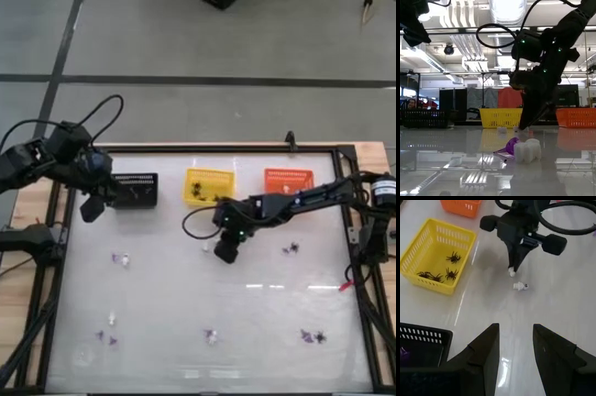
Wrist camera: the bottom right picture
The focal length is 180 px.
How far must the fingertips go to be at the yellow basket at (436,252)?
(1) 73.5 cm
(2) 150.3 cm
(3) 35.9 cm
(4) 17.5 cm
3
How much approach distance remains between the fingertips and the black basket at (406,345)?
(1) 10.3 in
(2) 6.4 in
2
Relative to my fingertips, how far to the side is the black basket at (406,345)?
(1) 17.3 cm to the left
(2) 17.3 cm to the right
1
